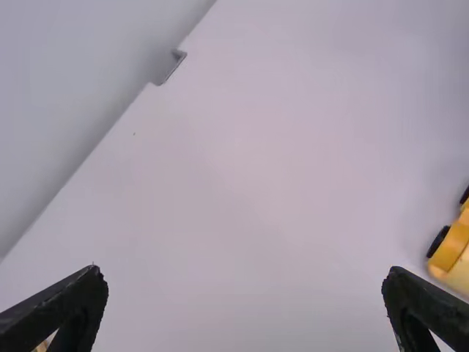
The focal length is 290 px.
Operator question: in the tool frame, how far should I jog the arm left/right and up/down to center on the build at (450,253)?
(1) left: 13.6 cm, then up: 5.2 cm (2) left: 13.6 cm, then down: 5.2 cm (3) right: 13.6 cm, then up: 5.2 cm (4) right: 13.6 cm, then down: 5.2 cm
4
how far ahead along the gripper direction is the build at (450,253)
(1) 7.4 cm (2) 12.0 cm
1
